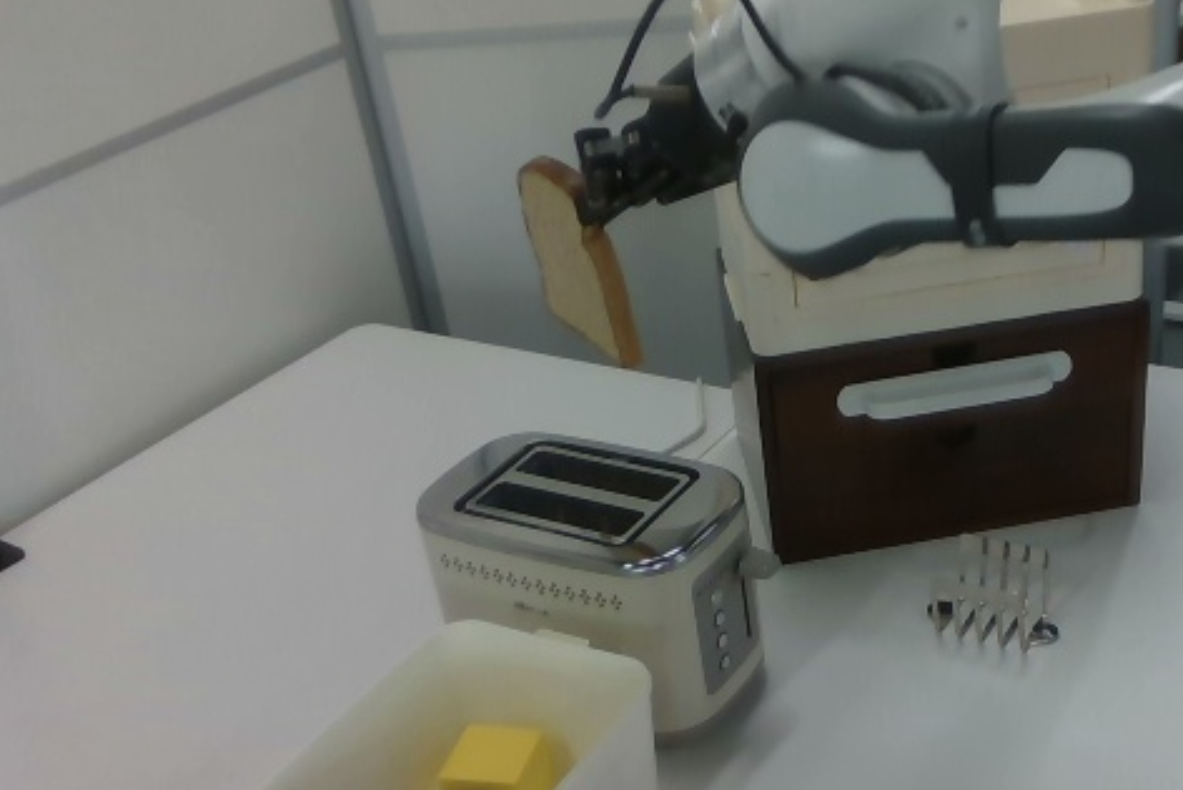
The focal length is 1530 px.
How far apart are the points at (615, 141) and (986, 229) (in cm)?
32.2
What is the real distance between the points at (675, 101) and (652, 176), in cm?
6.5
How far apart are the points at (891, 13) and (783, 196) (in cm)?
12.3
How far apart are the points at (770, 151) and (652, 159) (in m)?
0.222
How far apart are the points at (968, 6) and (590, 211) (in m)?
0.343
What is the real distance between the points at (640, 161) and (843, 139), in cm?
25.4
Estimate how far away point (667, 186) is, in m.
1.008
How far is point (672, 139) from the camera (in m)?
0.936
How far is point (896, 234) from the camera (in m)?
0.755
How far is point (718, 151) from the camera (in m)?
0.929
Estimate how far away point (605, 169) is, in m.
0.967
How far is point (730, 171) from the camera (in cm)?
95.3
